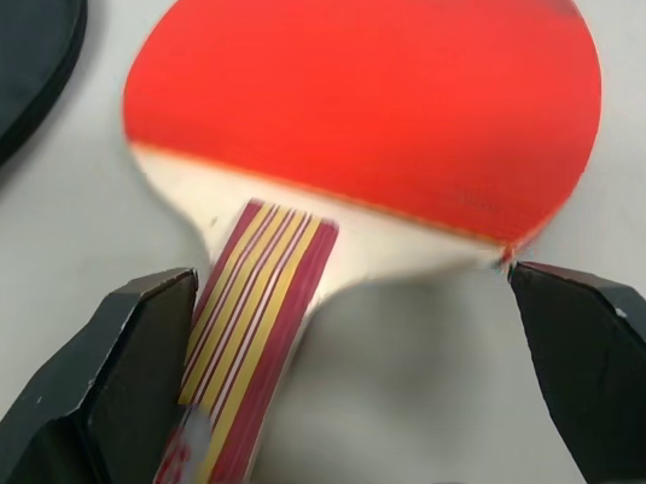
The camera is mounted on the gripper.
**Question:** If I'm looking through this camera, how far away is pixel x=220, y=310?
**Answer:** roughly 101 mm

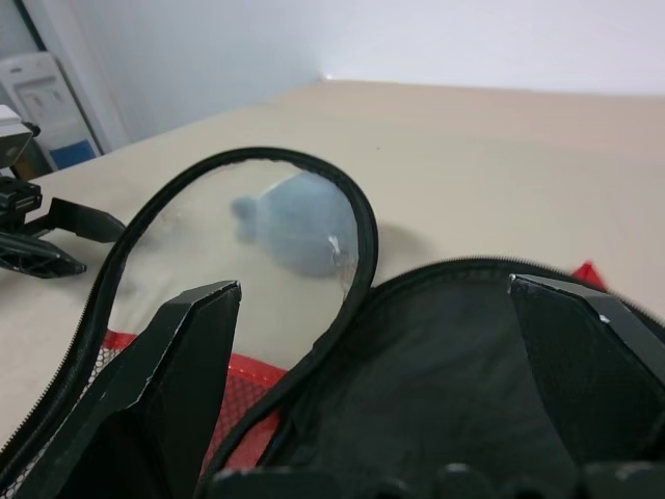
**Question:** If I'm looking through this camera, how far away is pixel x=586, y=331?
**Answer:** roughly 73 mm

